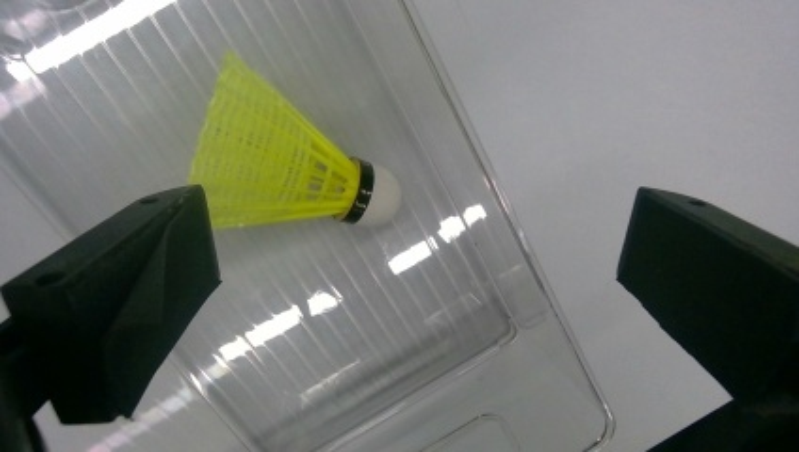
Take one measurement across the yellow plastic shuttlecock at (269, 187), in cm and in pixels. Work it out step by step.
Physical size ~ 4.5 cm
Edges: (240, 226), (316, 126)
Size in pixels = sqrt((316 - 240)**2 + (226 - 126)**2) = 126 px
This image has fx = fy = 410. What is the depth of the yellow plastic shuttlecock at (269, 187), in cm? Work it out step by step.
Depth = focal length * physical size / size in pixels = 410 * 4.5 / 126 = 14.6 cm
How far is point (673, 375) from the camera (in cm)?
24.7
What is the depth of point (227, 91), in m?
0.138
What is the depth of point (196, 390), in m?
0.196
